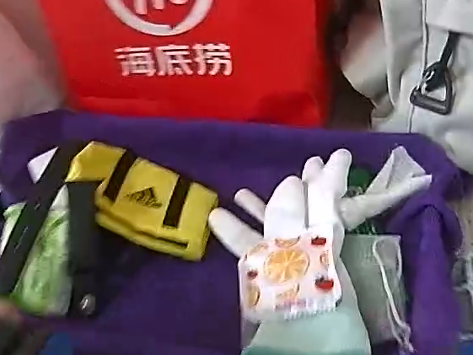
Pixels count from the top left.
> Tapping the white glove on its right side as the camera sees it: will that move the white glove away from the yellow pouch?
no
> After the wrist spins the camera half a turn around its viewing axis, where would the yellow pouch be relative to the white glove: left or right?
right
